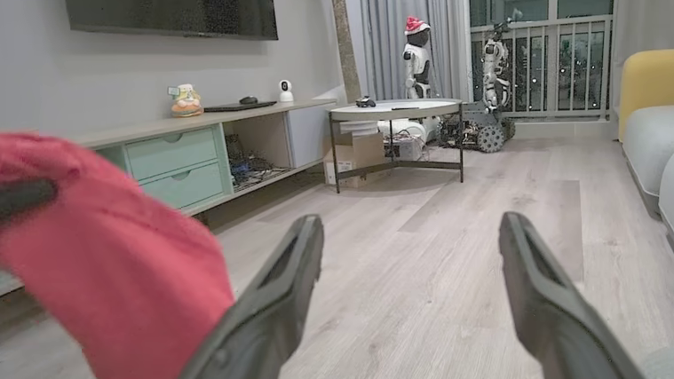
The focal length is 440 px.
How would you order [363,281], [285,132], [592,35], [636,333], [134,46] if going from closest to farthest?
[636,333]
[363,281]
[134,46]
[285,132]
[592,35]

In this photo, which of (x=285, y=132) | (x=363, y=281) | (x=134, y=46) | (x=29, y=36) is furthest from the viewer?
(x=285, y=132)

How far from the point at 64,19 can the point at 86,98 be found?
0.971 feet

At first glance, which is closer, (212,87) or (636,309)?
(636,309)

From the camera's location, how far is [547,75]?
3563 millimetres

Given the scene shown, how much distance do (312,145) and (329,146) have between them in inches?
5.76

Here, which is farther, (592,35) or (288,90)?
(592,35)

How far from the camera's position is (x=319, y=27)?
315.2 centimetres

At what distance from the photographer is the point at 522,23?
3.58 metres

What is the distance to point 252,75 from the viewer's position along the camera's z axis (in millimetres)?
2629

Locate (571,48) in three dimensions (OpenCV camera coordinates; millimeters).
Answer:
(1973, -1190, 3419)

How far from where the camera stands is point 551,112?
3.61m

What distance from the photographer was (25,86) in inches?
65.93

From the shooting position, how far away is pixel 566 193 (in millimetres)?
2035

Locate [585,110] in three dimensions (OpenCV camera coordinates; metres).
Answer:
(2.104, -0.663, 3.457)

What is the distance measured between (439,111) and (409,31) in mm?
1436

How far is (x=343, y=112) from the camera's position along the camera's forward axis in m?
2.36

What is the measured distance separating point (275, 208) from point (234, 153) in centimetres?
37.3

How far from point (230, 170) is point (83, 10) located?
0.87 metres

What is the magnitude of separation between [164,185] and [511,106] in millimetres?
2751

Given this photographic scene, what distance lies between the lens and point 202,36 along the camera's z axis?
7.284ft

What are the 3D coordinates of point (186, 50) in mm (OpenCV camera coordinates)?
(-721, -677, 2229)

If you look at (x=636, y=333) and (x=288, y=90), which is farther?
(x=288, y=90)
